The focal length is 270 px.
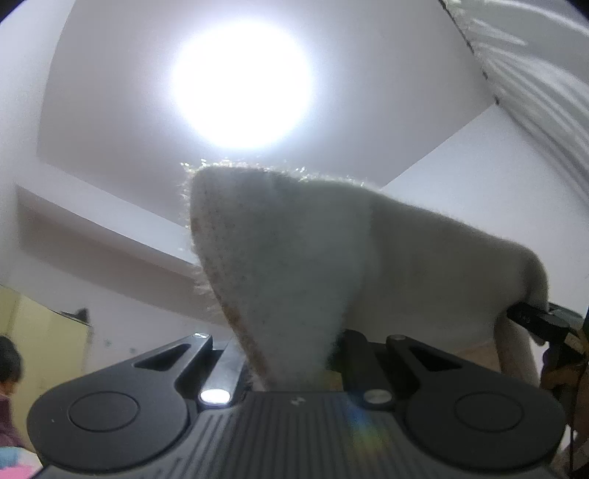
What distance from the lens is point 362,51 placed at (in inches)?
57.74

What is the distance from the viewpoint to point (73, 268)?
2.349 metres

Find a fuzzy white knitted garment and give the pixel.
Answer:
[313,265]

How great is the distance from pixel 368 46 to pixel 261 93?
80.0 centimetres

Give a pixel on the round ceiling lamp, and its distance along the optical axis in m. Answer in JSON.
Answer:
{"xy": [241, 83], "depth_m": 1.604}

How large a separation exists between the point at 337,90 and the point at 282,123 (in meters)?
0.476

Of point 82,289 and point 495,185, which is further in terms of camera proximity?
point 82,289

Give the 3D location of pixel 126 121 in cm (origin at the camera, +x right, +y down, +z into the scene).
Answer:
(-131.3, -98.0, 167.9)

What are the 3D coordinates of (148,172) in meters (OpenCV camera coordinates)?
(-1.315, -0.671, 2.141)

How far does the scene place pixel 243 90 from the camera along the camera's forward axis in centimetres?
164.9

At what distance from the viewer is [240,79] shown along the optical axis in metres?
1.580

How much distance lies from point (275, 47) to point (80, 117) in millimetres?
1626

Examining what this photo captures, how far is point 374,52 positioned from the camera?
4.831 feet

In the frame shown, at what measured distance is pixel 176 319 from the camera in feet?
10.157

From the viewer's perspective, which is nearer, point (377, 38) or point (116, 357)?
point (377, 38)

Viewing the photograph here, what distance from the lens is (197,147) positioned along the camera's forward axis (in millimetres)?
1987

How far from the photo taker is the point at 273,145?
2049 millimetres

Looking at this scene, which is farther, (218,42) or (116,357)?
(116,357)

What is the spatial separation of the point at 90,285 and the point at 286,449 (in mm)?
3347
